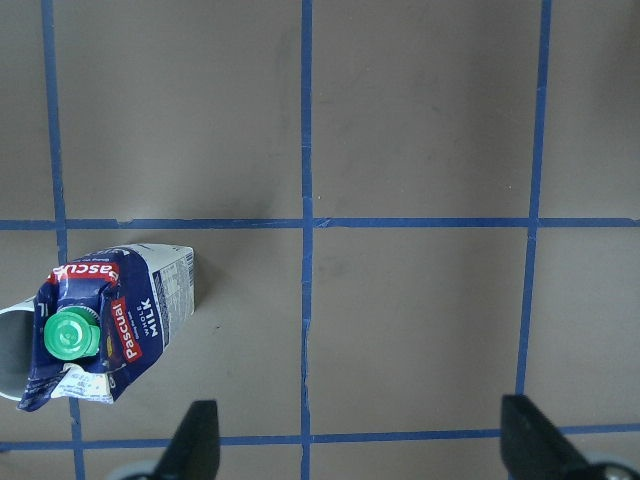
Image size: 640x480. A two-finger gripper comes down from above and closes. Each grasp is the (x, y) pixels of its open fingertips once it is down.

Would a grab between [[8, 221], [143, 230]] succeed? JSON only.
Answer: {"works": false, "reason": "misses"}

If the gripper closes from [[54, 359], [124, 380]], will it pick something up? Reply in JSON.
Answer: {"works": false, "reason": "too_narrow"}

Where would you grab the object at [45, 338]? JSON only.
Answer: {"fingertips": [[24, 349], [153, 389]]}

